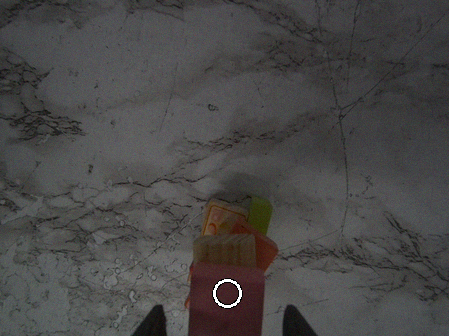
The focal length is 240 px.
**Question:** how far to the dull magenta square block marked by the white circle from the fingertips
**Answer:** roughly 0.4 inches

